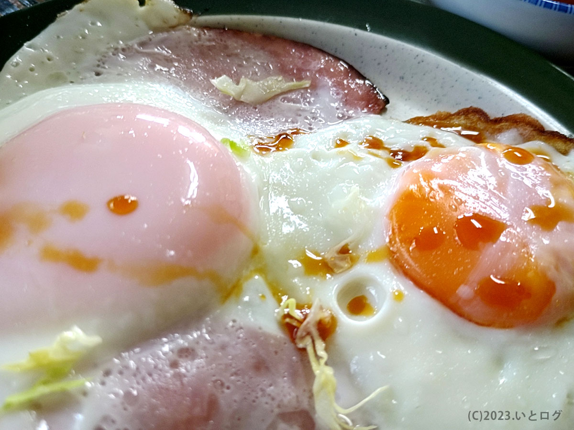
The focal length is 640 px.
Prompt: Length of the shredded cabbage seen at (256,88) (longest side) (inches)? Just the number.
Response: 0.7

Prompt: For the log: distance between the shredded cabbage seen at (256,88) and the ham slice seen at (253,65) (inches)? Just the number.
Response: 0.3

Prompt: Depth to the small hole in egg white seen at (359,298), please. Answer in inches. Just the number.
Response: 3.9

